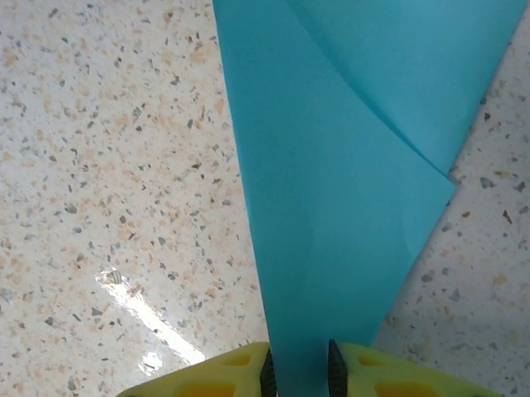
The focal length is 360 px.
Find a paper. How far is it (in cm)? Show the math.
Pixel: (345, 199)
Edges: (249, 224), (452, 190)
Apparent size = √((452 - 249)² + (224 - 190)²) = 206 px
Physical size ≈ 6.5 cm
Distance = focal length × physical size / apparent size = 360 × 6.5 / 206 = 11.4 cm
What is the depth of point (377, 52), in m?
0.118
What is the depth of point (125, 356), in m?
0.121
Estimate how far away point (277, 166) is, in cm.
11.7
